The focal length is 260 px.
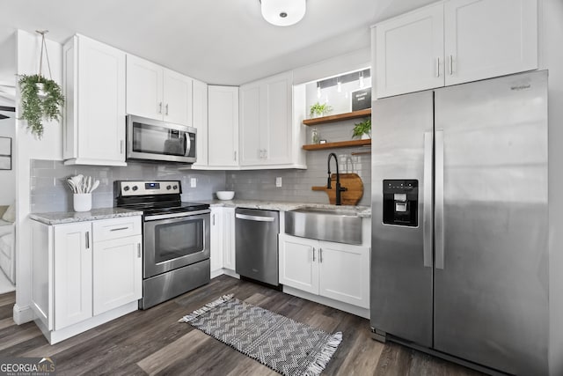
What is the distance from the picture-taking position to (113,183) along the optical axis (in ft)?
9.11

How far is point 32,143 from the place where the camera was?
225 cm

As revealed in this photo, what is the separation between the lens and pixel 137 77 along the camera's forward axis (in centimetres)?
264

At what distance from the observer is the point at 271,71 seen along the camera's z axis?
121 inches

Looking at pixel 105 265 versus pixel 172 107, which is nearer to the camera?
pixel 105 265

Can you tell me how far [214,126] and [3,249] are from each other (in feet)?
9.68

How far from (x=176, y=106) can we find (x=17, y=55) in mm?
1317

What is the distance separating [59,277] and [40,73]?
5.73ft

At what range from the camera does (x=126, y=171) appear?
2889mm

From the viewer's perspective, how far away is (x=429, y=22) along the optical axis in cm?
181

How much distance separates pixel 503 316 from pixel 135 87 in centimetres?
346

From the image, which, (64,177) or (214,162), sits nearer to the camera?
(64,177)

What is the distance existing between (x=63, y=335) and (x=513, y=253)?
10.2ft

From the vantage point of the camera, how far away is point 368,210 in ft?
7.91

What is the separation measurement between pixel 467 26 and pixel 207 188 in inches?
130

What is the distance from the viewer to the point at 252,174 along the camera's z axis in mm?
3811

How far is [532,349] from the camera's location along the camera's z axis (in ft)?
4.75

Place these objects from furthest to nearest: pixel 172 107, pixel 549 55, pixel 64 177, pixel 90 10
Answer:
1. pixel 172 107
2. pixel 64 177
3. pixel 90 10
4. pixel 549 55

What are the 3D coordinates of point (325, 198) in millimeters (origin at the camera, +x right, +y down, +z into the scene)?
(523, 127, 3137)

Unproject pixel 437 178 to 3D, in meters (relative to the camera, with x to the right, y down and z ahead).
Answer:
(1.01, -0.06, 1.69)

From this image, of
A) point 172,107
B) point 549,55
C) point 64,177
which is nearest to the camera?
point 549,55

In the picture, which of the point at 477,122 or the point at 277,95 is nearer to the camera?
the point at 477,122

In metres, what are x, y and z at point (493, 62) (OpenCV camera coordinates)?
(1.29, -0.76, 1.59)
